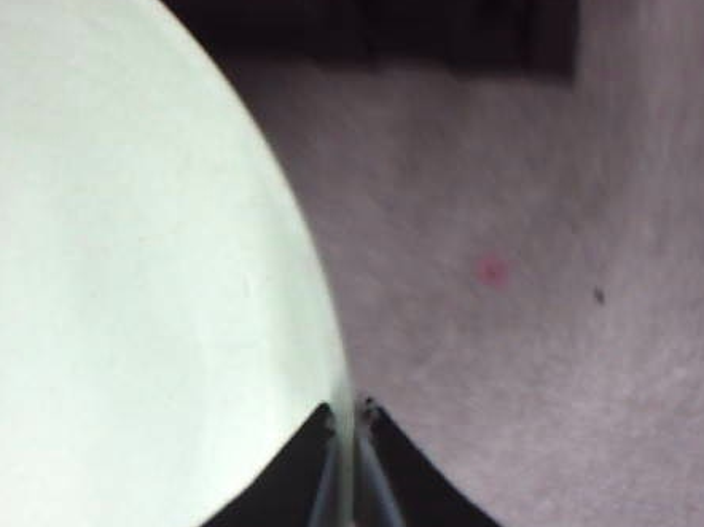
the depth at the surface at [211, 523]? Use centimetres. Around 8.7 cm.
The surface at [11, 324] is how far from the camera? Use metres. I'd estimate 0.174 m.
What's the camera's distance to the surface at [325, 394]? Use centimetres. I'd estimate 14.5 cm.
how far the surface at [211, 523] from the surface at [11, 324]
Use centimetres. Roughly 11.0 cm.
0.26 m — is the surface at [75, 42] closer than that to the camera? yes
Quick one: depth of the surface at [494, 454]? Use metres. 0.258 m from the camera.
